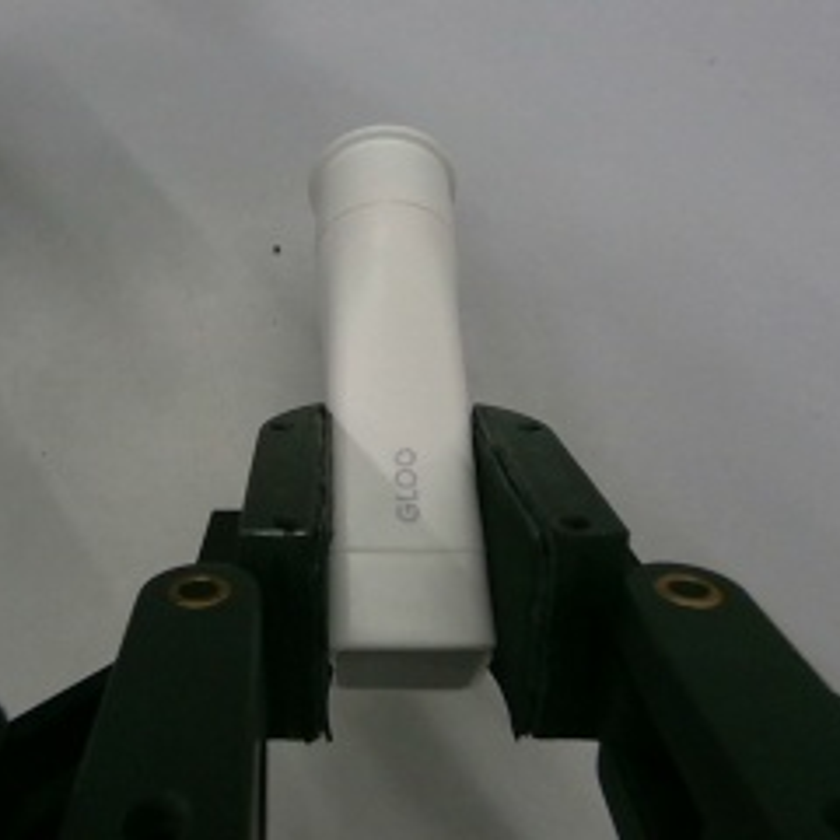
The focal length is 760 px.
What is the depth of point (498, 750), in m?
0.120
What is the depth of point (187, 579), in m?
0.067
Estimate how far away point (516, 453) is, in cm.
8.1
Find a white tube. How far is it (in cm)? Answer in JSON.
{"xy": [411, 593], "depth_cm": 7.4}
